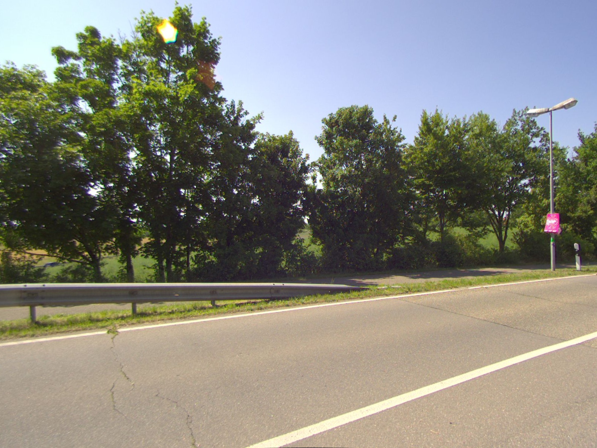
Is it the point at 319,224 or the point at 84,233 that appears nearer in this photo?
the point at 84,233

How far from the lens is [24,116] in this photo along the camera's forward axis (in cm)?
1037

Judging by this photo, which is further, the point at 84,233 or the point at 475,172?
the point at 475,172

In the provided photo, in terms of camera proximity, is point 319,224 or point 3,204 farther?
point 319,224

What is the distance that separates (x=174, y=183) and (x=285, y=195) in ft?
14.7

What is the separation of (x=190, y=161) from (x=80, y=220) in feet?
12.1

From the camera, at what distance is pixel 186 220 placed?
42.1ft

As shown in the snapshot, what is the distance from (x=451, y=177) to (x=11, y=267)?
19.8m

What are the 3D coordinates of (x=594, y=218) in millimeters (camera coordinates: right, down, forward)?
(23667, -453, 28491)

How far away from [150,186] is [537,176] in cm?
2232

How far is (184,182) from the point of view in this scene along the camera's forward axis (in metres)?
12.3

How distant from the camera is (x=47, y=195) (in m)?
10.7

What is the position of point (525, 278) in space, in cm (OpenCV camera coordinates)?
(687, 158, 1089)

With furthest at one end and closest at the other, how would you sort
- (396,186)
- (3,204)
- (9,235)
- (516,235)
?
1. (516,235)
2. (396,186)
3. (9,235)
4. (3,204)

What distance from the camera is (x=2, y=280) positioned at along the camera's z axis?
378 inches

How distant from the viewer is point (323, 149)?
56.9ft

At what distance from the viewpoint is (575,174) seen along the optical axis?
2753 cm

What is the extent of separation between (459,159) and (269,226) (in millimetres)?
11382

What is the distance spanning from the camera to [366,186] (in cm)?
1554

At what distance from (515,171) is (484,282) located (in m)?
15.7

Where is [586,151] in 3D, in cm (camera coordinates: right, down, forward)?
(2242, -542, 2789)

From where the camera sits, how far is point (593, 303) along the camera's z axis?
739cm

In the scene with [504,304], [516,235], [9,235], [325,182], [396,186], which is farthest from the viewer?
[516,235]
